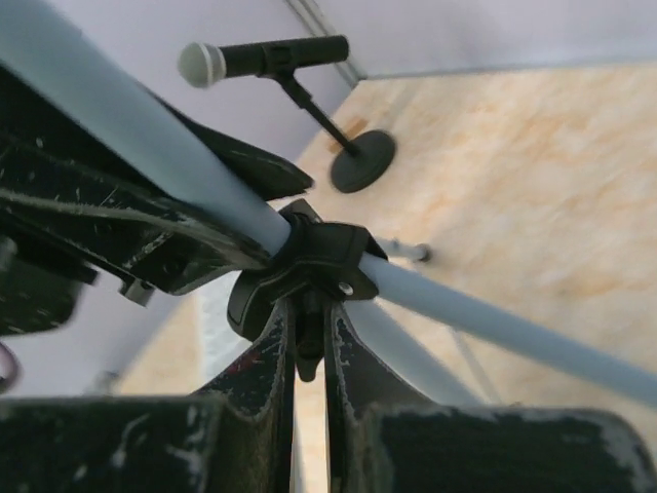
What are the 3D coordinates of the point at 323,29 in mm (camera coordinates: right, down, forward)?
(-9, -399, 815)

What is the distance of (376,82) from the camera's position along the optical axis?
0.800 metres

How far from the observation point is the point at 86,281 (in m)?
0.269

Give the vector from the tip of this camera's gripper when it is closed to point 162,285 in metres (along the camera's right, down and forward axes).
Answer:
(-0.063, -0.006, 0.032)

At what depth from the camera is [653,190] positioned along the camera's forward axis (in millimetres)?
363

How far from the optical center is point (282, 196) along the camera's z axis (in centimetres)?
14.4

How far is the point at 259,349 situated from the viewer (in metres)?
0.100

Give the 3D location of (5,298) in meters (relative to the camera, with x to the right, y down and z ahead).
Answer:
(-0.188, 0.030, 0.254)

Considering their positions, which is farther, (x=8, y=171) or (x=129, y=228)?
(x=129, y=228)

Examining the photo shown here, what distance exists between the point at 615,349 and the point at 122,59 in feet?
2.381

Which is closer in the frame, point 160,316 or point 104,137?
point 104,137

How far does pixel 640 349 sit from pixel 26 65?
1.205 ft

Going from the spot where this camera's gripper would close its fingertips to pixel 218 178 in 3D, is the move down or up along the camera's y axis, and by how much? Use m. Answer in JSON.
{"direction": "up", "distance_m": 0.042}

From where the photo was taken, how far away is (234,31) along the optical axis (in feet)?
2.457

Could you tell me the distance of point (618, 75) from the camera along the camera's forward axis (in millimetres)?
458

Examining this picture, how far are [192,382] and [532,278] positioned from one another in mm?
459

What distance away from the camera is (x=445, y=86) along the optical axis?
0.651 metres

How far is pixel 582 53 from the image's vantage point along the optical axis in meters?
0.512

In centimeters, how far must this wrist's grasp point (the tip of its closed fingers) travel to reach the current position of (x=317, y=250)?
2.0

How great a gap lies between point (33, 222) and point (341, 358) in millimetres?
134

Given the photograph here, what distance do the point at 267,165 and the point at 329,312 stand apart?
0.048 metres

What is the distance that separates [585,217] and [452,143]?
0.217 meters

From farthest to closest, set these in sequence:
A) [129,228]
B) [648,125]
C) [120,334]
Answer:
[120,334], [648,125], [129,228]

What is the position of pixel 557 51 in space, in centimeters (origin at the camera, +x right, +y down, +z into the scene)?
(27.7, -23.5, 53.4)

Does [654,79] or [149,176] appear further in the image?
[654,79]

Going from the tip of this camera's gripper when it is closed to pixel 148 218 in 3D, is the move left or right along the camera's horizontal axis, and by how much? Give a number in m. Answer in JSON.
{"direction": "left", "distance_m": 0.050}

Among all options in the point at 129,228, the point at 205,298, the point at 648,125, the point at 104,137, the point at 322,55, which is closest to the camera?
the point at 104,137
